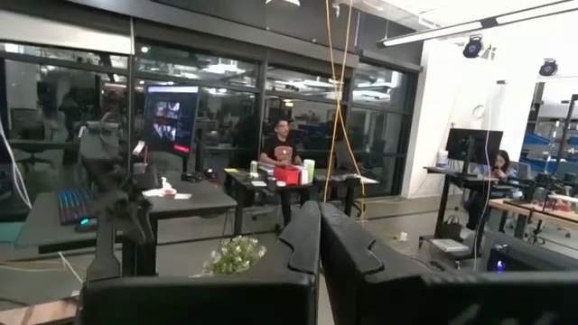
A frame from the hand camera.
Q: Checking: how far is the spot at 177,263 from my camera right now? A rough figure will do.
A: I'd estimate 103 inches.
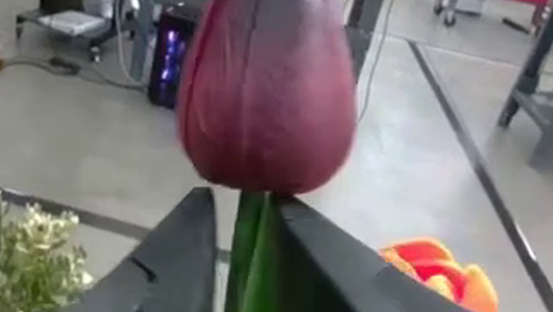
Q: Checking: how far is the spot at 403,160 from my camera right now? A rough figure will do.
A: I'd estimate 115 inches.
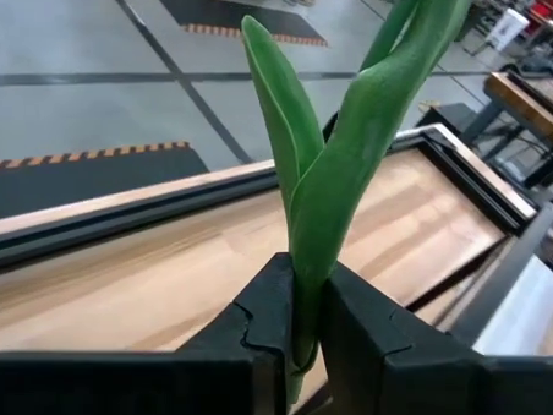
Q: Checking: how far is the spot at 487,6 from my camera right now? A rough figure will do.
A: I'd estimate 197 inches.
